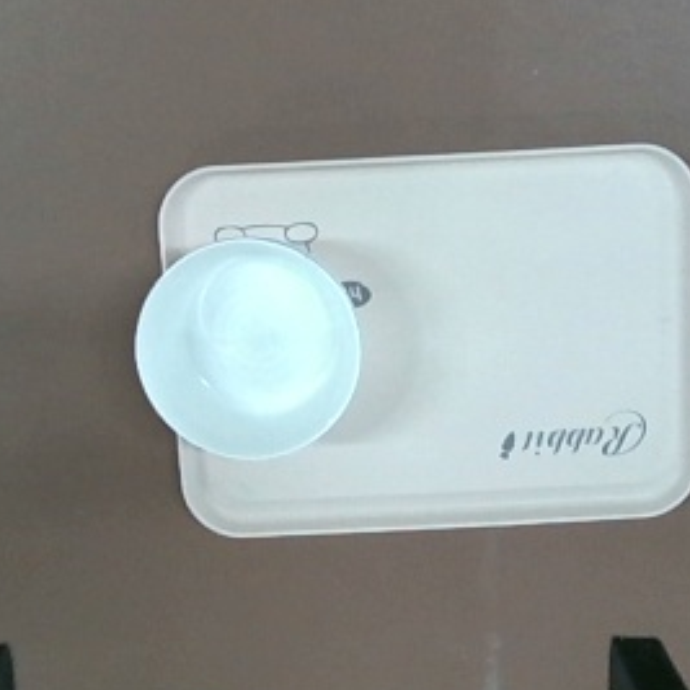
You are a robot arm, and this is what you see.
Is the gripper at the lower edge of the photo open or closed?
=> The gripper is open.
Give the 3D distance separating the bowl @ [249, 352] and the tray @ [554, 319]. I need it in cm. Format: JSON
=> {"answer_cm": 17.7}
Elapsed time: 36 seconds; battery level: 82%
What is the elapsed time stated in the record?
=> The stated elapsed time is 36 seconds.
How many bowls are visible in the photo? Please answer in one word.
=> One
The bowl @ [249, 352] width? I need it in cm. Format: JSON
=> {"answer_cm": 12.0}
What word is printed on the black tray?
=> The tray is off-white; it reads "Rabbit".
